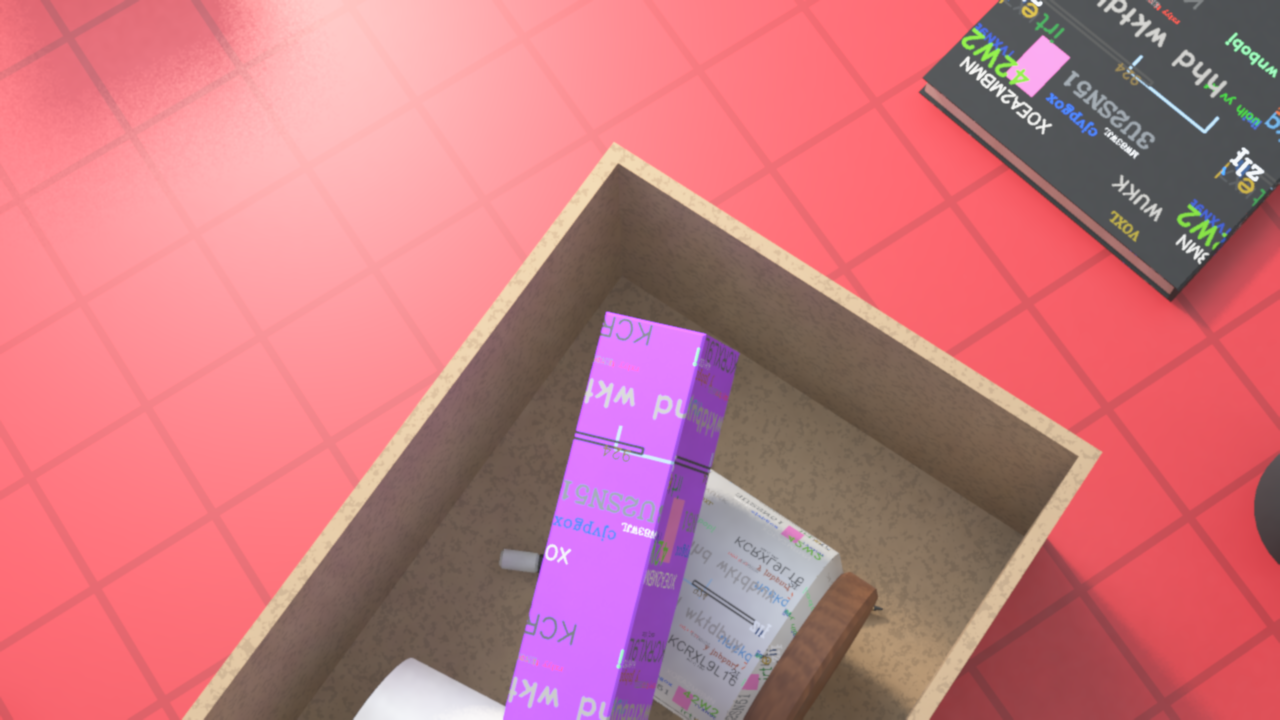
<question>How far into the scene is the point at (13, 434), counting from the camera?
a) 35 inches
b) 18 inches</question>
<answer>a)</answer>
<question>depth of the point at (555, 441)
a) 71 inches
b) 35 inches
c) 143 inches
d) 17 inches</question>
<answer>b)</answer>
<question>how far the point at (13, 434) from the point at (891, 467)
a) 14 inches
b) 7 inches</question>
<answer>a)</answer>
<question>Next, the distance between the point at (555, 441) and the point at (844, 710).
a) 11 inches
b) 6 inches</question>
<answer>b)</answer>
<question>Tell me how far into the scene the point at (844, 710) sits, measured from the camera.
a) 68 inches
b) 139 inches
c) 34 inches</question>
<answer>c)</answer>
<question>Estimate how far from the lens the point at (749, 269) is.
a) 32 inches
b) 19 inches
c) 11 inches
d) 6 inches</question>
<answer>a)</answer>
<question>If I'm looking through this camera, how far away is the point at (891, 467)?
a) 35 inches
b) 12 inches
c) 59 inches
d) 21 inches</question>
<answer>a)</answer>
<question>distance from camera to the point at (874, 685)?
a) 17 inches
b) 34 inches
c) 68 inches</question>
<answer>b)</answer>
